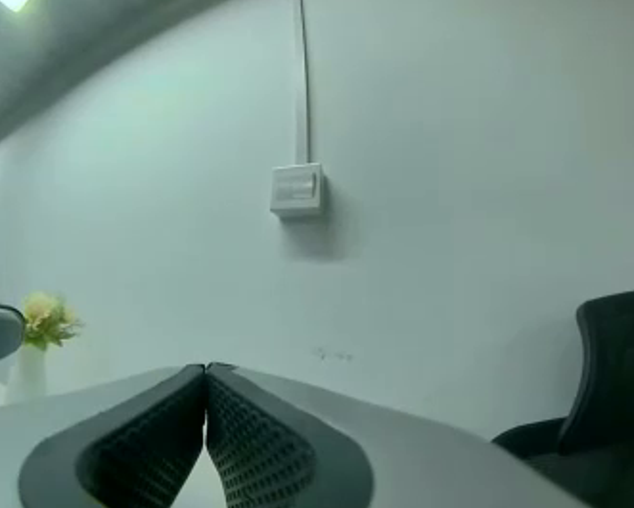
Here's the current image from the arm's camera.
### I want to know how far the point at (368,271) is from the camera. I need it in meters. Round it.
The depth is 0.42 meters.

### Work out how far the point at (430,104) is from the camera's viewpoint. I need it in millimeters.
Depth: 446 millimeters.

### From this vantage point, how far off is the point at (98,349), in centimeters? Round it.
It's roughly 49 centimeters from the lens.

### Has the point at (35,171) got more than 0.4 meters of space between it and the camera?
Yes

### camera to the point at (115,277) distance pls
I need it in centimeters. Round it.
Looks like 53 centimeters.

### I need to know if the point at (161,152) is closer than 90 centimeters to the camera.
Yes

